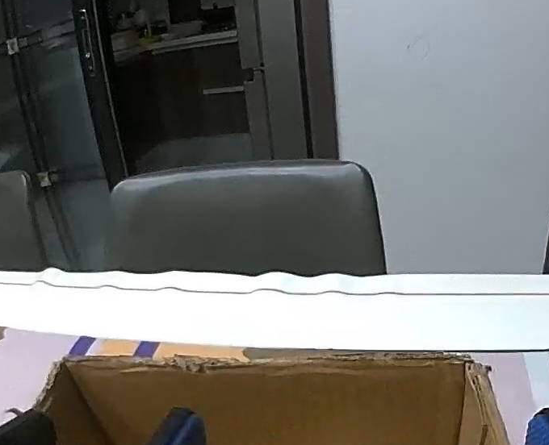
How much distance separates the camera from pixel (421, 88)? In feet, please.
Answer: 3.9
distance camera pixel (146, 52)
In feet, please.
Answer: 10.9
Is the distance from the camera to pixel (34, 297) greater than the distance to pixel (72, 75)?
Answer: No
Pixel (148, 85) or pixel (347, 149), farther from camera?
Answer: pixel (148, 85)
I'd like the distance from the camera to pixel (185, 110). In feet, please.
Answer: 11.4
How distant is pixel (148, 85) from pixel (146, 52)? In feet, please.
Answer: 0.8
